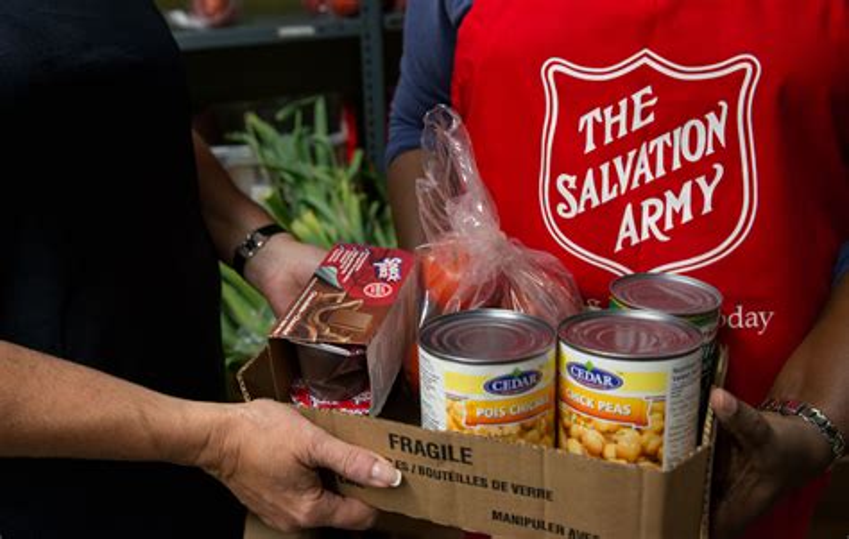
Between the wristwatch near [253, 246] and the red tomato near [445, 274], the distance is 18.8cm.
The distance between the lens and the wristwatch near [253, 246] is 103.7cm.
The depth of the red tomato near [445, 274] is 90.9cm.
